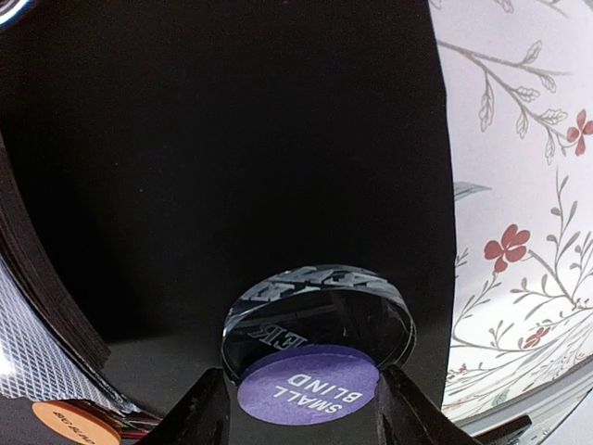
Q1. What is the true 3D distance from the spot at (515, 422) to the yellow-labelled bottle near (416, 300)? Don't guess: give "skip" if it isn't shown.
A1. skip

Q2. From the camera, how far is the spot at (72, 230)?
A2. ~2.7in

Q3. Report the depth value at the spot at (307, 137).
A3. ~2.6in

Q4. From where this photo was taken, how far away is the purple small-blind button? Don't guess: give "skip" if it isn't shown.
A4. ~3.1in

